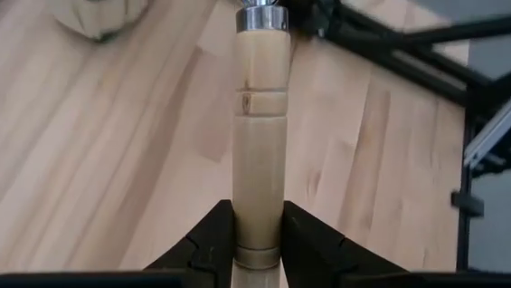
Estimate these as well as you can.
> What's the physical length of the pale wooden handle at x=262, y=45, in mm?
About 73 mm, I think.
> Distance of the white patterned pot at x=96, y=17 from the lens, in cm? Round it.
Roughly 33 cm.
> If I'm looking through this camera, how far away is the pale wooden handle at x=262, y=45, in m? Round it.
0.08 m, roughly.
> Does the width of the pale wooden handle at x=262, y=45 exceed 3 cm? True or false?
False
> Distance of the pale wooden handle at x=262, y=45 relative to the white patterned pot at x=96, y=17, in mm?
Around 328 mm, point to point.
